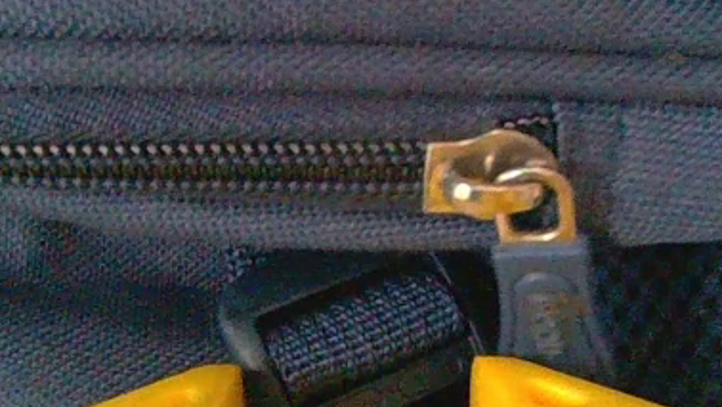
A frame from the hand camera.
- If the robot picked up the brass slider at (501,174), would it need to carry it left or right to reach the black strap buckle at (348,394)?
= left
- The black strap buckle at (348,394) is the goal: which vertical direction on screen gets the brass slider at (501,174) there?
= down
